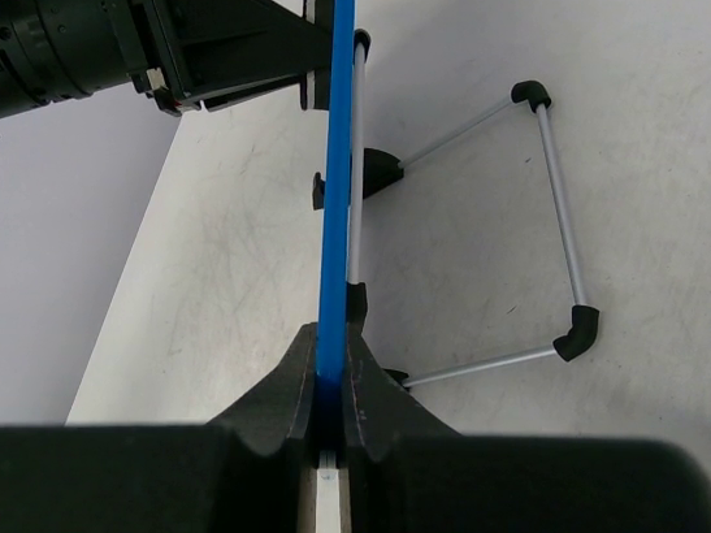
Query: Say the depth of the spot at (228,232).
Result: Close to 20.3 inches.
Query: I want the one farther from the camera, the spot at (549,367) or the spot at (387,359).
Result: The spot at (387,359) is the more distant one.
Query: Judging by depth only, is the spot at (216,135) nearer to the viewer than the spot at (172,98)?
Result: no
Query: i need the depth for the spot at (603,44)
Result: About 10.7 inches.
